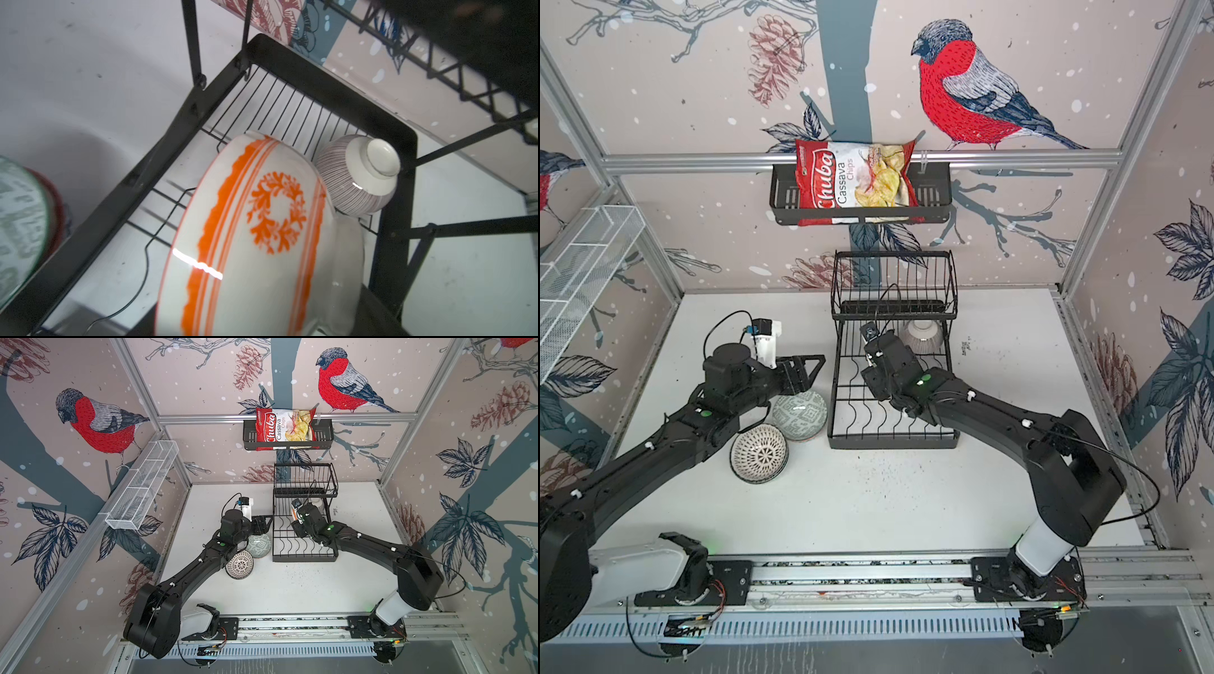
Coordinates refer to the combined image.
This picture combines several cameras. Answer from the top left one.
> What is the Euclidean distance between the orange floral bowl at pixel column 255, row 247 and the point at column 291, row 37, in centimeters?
45.9
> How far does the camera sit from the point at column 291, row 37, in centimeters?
41.2
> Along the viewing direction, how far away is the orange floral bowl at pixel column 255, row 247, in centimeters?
5.6
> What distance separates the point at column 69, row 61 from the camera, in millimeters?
260
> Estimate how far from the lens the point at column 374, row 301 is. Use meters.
0.062
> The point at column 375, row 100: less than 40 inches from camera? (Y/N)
Y
